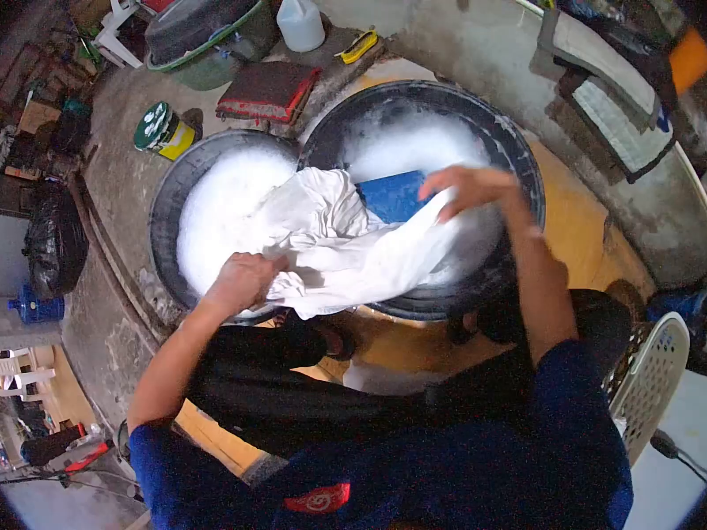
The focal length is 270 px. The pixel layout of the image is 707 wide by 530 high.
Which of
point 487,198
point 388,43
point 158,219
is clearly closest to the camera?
point 487,198

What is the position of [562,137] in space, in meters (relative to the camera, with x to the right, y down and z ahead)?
(0.657, -0.399, 0.593)

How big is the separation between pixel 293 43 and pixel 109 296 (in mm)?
1161

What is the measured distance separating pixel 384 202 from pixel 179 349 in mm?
471

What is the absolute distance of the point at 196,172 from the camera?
0.652m

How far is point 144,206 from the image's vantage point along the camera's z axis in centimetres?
80.3

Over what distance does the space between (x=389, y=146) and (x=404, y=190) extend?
142 millimetres

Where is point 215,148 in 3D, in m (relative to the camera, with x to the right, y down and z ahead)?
(-0.379, -0.320, 0.625)

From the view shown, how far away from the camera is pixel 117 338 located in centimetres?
82.1

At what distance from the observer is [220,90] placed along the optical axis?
753 millimetres

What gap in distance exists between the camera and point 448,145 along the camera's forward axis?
1.987 feet

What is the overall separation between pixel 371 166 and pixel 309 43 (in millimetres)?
567

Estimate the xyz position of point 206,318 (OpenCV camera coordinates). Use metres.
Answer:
(-0.188, 0.069, 0.307)

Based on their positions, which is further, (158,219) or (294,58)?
(294,58)

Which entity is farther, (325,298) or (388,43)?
(388,43)

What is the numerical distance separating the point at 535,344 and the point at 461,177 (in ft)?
0.867

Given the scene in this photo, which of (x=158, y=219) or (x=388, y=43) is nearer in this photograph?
(x=158, y=219)

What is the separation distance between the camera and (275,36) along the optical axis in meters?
0.722

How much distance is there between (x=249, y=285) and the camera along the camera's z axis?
1.127 feet

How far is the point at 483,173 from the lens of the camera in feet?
1.074

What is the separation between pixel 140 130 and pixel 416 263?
0.935m

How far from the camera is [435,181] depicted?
0.391 m

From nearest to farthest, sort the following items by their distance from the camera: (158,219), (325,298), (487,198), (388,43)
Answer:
(487,198)
(325,298)
(158,219)
(388,43)
